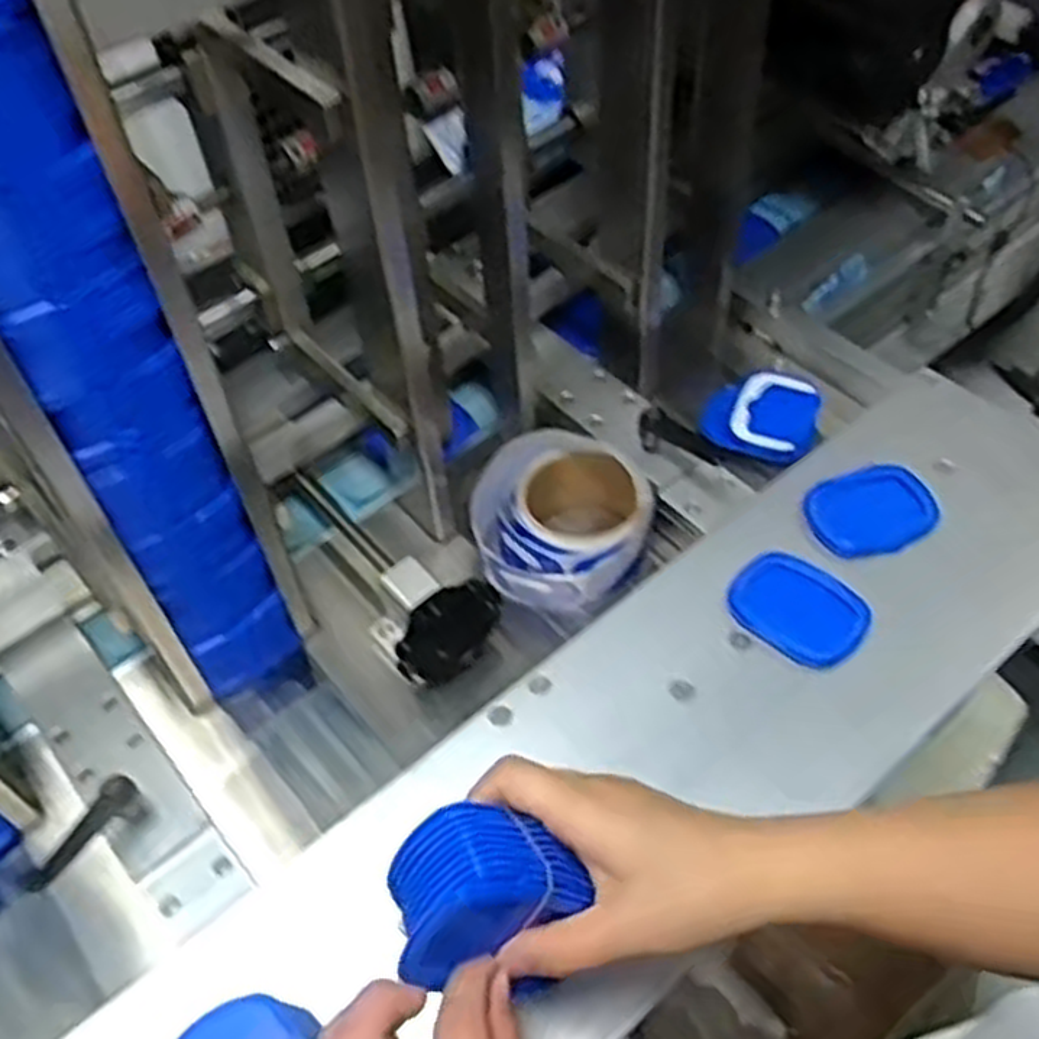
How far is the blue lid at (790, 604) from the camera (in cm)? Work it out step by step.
Edges: (739, 572), (859, 646)
Physical size ≈ 8.7 cm
Size in pixels = √((859 − 739)² + (646 − 572)²) = 141 px
Focal length ≈ 1050 px
Distance from the camera = focal length × physical size ÷ size in pixels = 1050 × 8.7 ÷ 141 = 64.8 cm
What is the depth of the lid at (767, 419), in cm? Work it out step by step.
Edges: (698, 419), (818, 419)
Physical size ≈ 9.2 cm
Size in pixels = 818 − 698 = 120 px
Distance from the camera = focal length × physical size ÷ size in pixels = 1050 × 9.2 ÷ 120 = 80.5 cm
